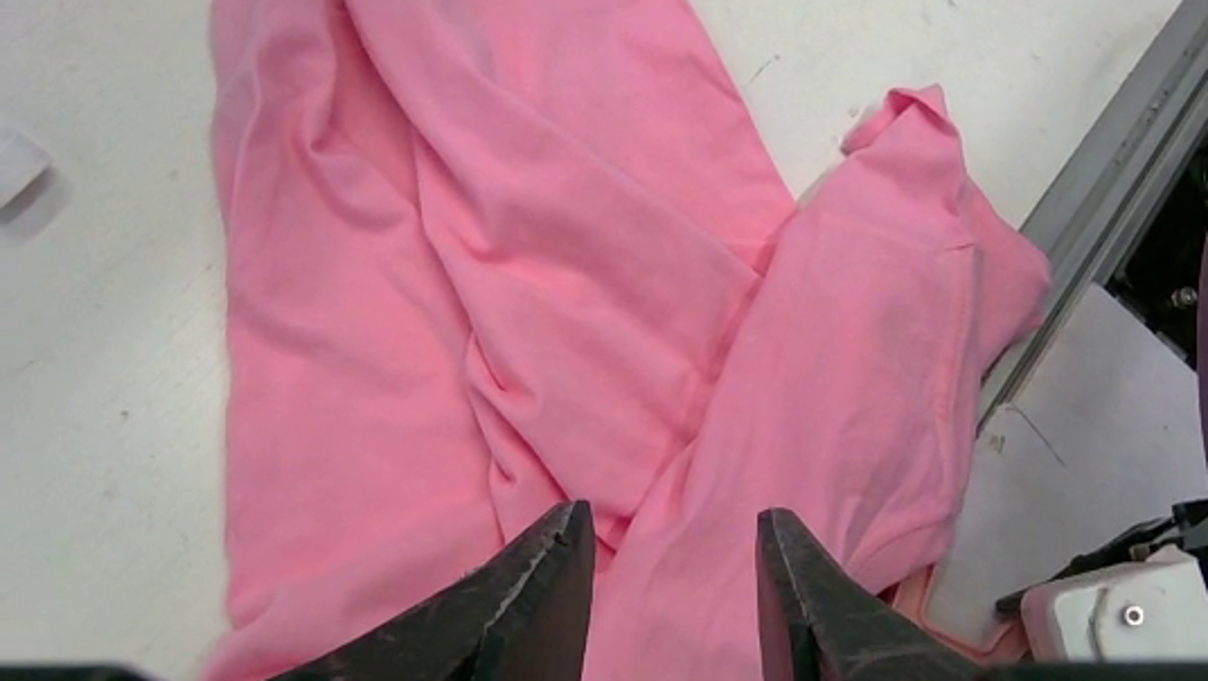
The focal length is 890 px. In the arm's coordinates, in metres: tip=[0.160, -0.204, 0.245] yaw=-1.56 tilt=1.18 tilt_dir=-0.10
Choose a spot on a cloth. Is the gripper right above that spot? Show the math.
Cloth: pixel (533, 280)
Going straight down, the gripper lands at: (549, 613)
Offset right in the image ~ -0.015 m
Offset up in the image ~ 0.140 m
Image right, in the arm's axes = (cos(yaw), sin(yaw)) = (cos(-1.56), sin(-1.56)) = (0.011, -1.000)
Image up, in the arm's axes = (-sin(yaw), cos(yaw)) = (1.000, 0.011)
Move = offset right * image right + offset up * image up = -0.015 * (0.011, -1.000) + 0.140 * (1.000, 0.011) = (0.140, 0.017) m
Goal = tip + move = (0.160, -0.204) + (0.140, 0.017) = (0.300, -0.187) m
Length of the move = sqrt(0.140**2 + 0.017**2) = 0.141 m
Lined up (within 0.02 m)? 0.141 >= 0.02, so no
